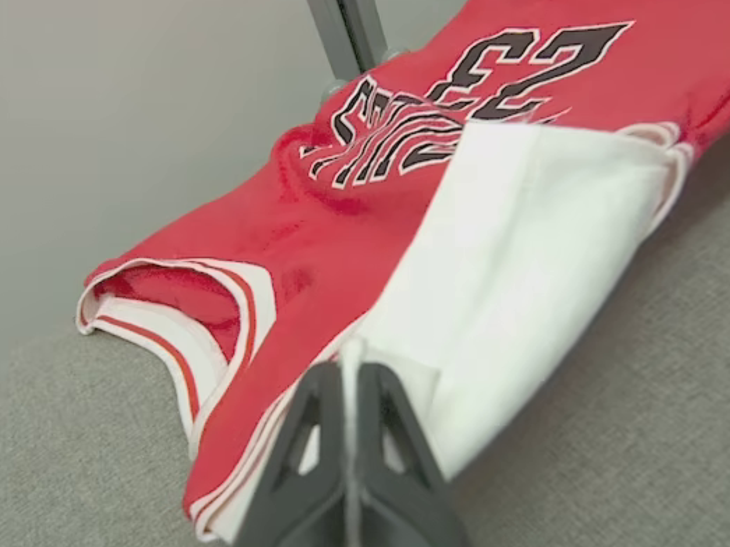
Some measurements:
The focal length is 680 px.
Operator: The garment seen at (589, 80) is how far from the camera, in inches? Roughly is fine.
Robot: Around 12 in.
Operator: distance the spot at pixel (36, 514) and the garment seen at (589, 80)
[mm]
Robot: Around 280 mm.
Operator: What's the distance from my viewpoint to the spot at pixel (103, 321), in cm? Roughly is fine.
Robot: Around 31 cm.
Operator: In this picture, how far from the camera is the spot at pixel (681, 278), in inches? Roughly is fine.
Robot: Around 9 in.
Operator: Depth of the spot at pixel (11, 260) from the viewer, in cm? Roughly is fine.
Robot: Around 60 cm.
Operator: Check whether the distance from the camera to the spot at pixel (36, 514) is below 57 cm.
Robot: Yes.
